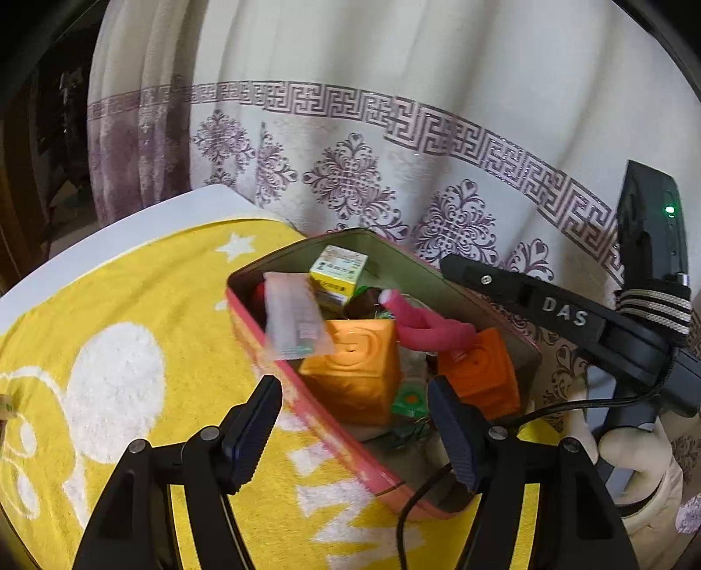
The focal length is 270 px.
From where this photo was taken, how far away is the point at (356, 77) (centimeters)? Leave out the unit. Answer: 25.7
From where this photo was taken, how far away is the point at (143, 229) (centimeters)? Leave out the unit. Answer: 33.7
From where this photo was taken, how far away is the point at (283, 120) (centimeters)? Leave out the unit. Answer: 29.6
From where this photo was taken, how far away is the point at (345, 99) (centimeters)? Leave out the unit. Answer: 28.1
